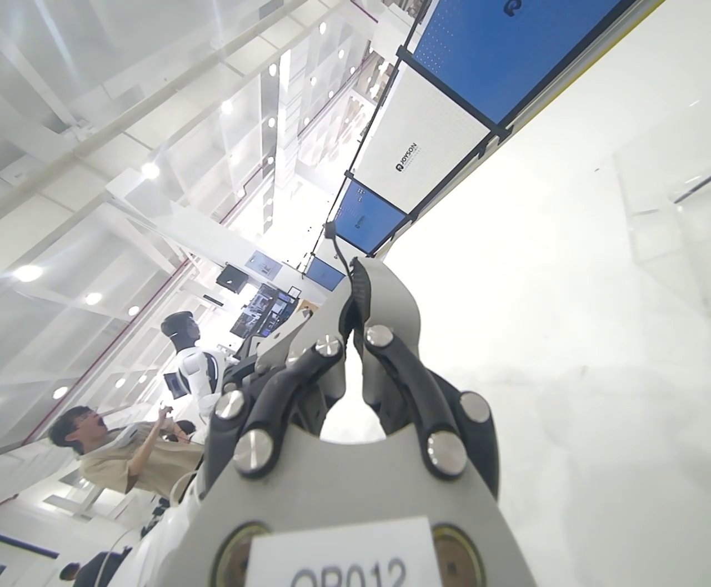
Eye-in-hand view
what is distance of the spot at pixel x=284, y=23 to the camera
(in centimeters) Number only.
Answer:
375.2
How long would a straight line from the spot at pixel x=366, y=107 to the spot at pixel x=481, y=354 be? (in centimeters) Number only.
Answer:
642.4
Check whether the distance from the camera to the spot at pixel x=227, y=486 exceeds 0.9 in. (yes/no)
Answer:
Yes
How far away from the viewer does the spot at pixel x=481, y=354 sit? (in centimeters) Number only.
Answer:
21.5
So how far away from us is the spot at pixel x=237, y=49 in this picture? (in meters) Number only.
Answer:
3.537
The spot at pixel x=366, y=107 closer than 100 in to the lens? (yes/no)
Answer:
No
